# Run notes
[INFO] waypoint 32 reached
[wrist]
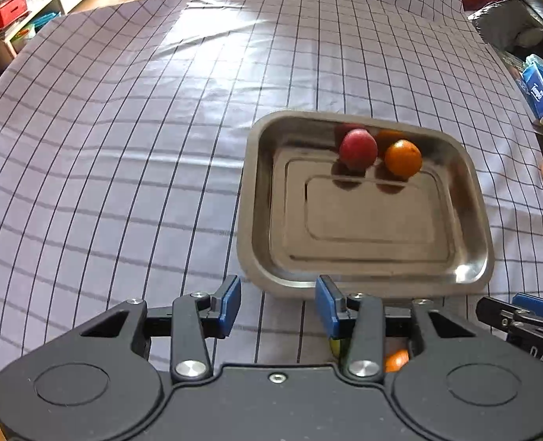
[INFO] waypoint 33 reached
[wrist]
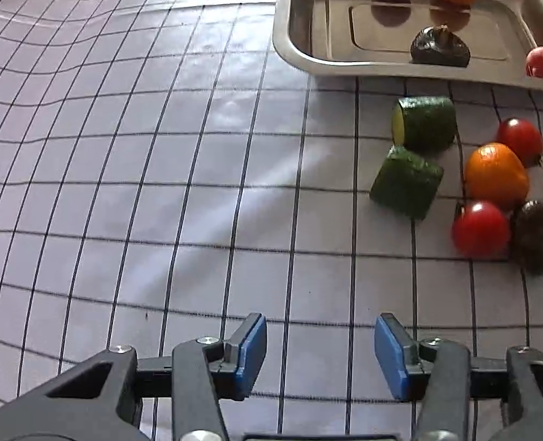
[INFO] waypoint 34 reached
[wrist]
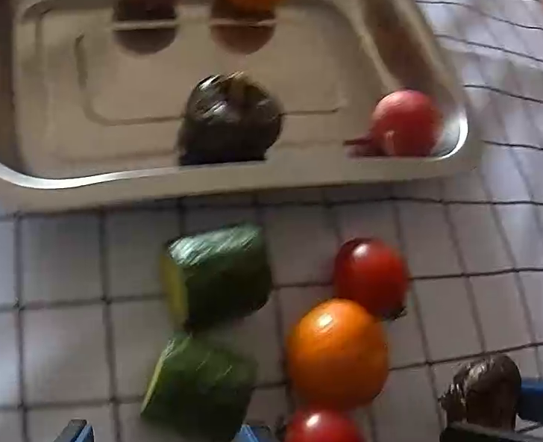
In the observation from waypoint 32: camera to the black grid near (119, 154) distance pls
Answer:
approx. 11.8 inches
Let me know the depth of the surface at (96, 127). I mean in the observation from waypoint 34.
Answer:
approx. 9.9 inches
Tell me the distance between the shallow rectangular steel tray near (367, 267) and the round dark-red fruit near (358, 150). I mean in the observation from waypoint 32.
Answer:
approx. 4.5 inches
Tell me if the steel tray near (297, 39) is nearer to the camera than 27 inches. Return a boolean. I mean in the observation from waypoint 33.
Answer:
true
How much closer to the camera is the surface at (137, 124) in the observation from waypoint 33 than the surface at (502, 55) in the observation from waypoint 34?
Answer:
3.4 inches
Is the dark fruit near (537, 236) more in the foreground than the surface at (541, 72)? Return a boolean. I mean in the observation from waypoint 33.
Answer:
true
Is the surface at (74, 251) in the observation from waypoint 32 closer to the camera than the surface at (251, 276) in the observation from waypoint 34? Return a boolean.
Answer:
false
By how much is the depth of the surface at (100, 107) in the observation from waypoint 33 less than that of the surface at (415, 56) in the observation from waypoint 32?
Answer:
4.2 inches
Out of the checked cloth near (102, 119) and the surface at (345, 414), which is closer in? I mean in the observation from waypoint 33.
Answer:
the surface at (345, 414)
